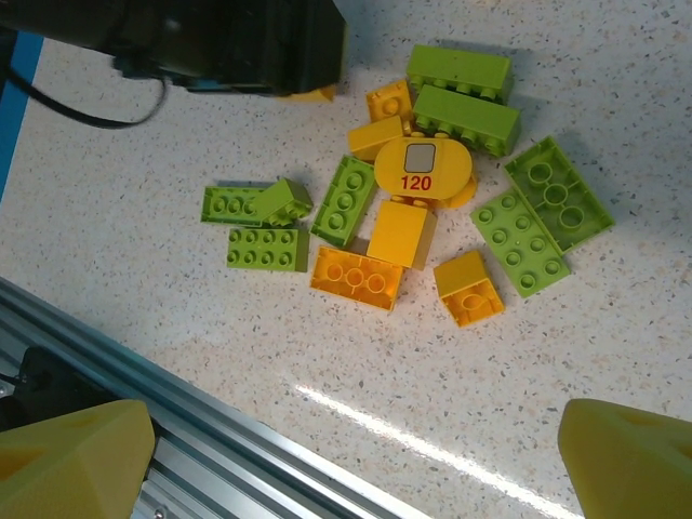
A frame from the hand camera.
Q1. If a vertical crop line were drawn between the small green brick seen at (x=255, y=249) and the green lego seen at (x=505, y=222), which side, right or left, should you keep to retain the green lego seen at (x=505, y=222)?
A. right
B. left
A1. A.

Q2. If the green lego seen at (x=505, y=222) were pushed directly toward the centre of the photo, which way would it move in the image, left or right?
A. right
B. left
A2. B.

